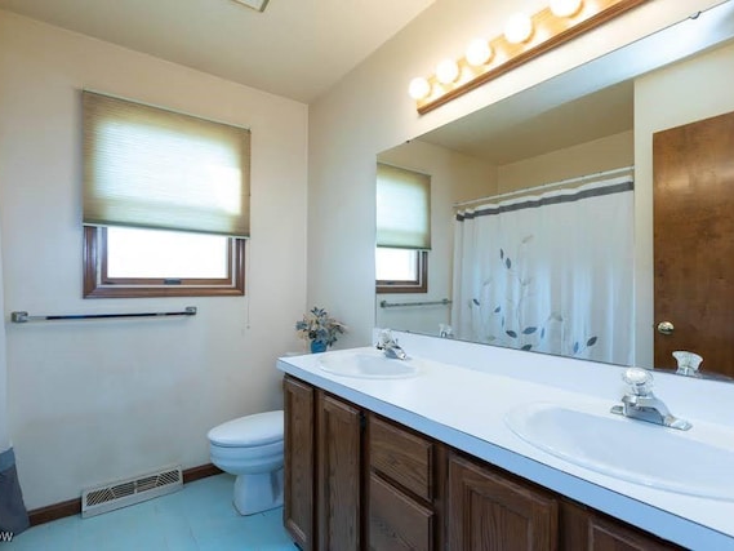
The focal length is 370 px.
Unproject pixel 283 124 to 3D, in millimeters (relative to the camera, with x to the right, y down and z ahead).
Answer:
(-574, -1027, 2529)

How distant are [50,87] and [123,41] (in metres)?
0.43

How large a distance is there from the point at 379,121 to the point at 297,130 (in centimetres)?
83

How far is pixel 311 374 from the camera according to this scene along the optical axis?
4.69 feet

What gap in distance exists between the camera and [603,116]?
3.89 feet

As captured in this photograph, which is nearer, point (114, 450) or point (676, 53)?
point (676, 53)

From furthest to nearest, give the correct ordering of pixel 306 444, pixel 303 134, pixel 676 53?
pixel 303 134 → pixel 306 444 → pixel 676 53

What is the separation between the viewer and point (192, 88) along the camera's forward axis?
2.19 m

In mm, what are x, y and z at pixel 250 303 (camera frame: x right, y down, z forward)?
(-749, 182, 2380)

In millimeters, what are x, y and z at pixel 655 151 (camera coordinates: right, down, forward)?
(804, -346, 1073)

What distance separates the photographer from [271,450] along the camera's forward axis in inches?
72.1

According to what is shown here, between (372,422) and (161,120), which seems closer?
(372,422)

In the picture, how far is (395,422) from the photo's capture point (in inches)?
42.8

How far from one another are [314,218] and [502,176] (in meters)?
1.40

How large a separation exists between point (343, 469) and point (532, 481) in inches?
27.3

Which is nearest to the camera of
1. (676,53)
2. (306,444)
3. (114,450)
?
(676,53)

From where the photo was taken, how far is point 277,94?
2.48 m

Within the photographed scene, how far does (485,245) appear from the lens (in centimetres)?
152

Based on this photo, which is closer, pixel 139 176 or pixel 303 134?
pixel 139 176

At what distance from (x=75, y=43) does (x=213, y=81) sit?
68 centimetres

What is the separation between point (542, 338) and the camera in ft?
4.26

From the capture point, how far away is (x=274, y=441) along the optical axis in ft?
6.02

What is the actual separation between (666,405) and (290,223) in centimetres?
214
